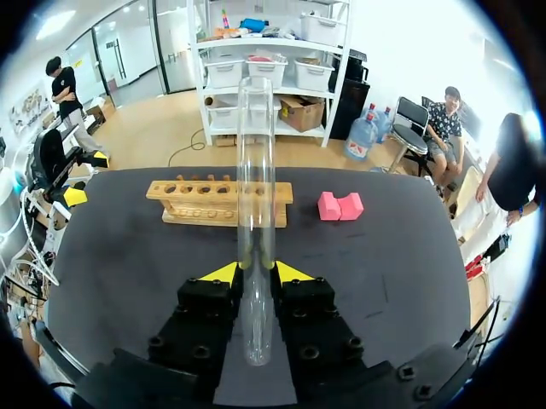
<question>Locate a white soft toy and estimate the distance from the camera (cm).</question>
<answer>not in view</answer>
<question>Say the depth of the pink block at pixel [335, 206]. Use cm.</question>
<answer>about 31.6 centimeters</answer>
